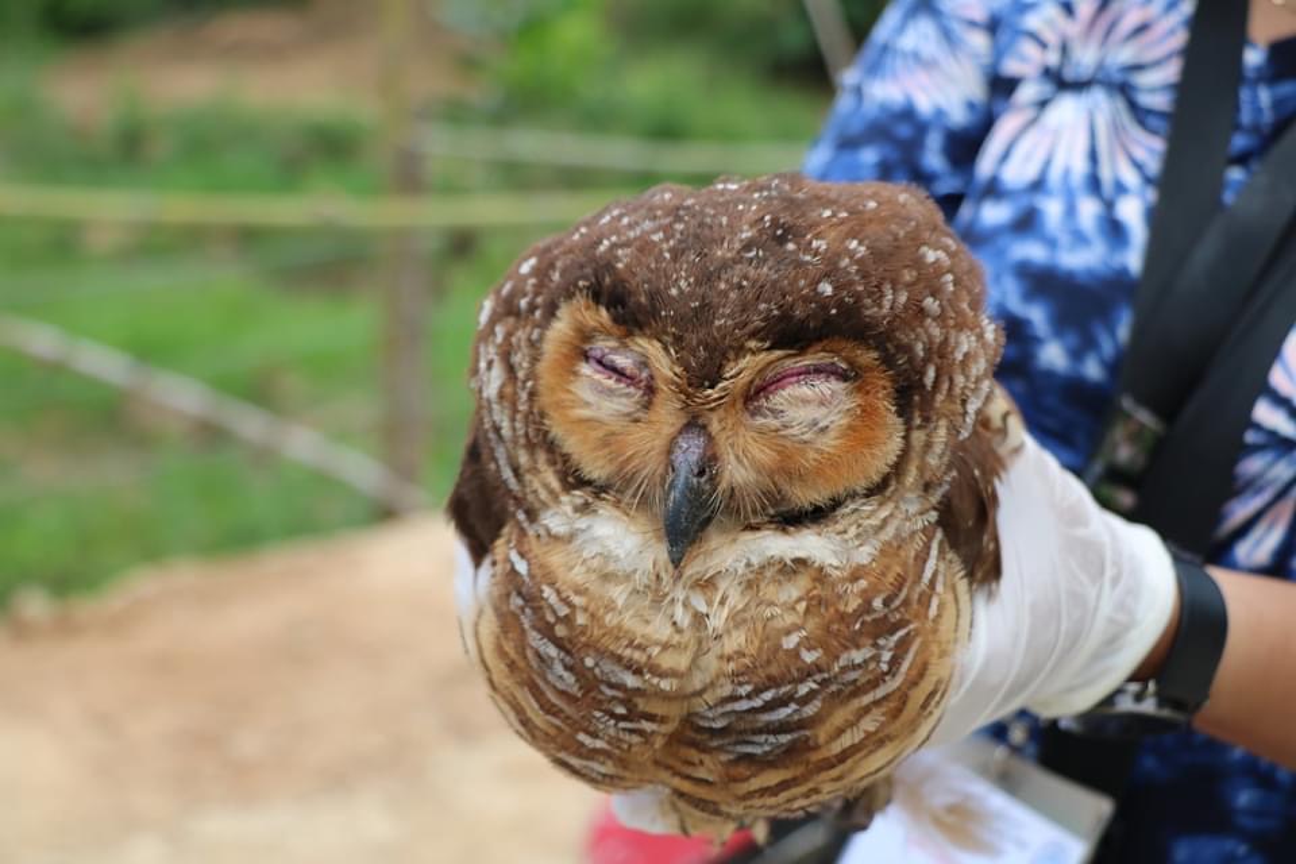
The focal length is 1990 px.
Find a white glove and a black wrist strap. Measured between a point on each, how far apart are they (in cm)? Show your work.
White glove: at (1059, 601), depth: about 70.7 cm
Black wrist strap: at (1194, 639), depth: about 70.4 cm
Gap in the image plane: about 4.9 cm
Depth gap = 70.7 - 70.4 = 0.3 cm
Total distance = sqrt(gap in the image plane^2 + depth gap^2) = sqrt(4.9^2 + 0.3^2) = 4.9 cm
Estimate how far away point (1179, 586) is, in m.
0.71
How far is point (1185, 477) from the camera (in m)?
0.73
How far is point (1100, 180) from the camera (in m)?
0.77
